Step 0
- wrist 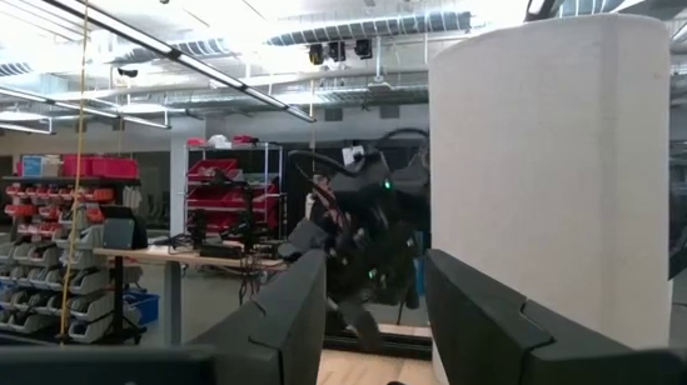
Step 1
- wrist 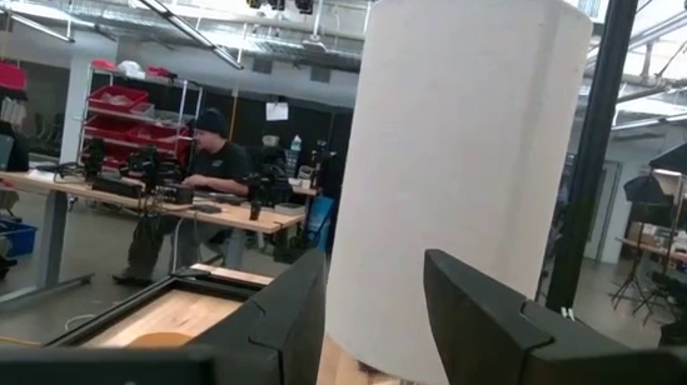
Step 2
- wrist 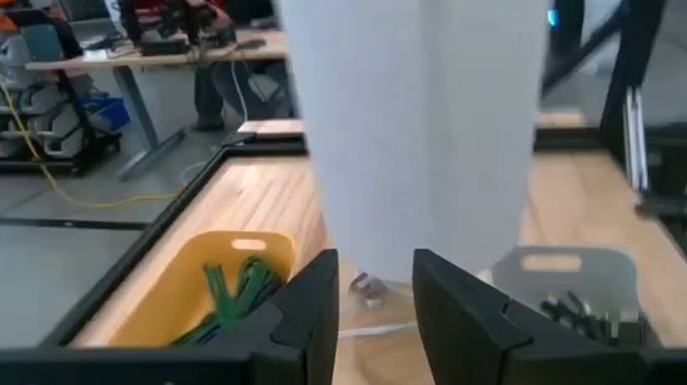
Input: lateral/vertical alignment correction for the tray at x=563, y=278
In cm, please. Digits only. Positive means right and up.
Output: [22.8, -17.2]
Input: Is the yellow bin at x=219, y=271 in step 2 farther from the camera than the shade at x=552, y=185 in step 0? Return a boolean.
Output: True
